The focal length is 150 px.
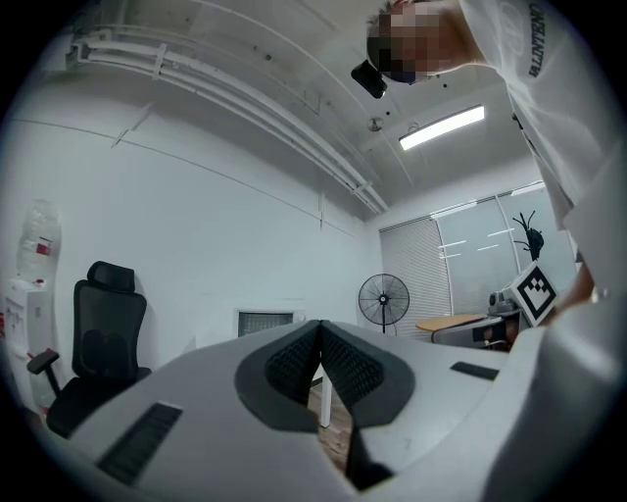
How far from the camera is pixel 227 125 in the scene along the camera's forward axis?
4.311 feet

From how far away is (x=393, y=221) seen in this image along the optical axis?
101.85 inches

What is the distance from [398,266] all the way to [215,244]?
8.579 ft

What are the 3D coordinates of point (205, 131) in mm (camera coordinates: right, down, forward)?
(-1191, -1254, 1113)

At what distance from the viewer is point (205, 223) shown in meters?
1.041

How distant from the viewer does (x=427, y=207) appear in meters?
2.168

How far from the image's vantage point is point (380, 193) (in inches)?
114.61

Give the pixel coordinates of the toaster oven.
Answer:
(265, 322)

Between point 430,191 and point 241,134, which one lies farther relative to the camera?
point 430,191

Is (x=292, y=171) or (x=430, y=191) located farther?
(x=430, y=191)

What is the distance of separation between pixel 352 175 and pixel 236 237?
5.747ft

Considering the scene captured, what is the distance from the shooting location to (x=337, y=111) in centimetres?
188.0

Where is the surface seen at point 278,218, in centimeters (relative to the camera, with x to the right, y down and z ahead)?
(-41.2, -33.4, 157.6)

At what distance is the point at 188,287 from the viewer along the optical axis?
0.861 metres

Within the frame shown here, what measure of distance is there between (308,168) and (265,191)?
99.5 cm

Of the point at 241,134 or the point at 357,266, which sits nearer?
the point at 241,134

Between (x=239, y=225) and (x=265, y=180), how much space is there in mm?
663

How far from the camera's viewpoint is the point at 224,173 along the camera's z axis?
1.229m
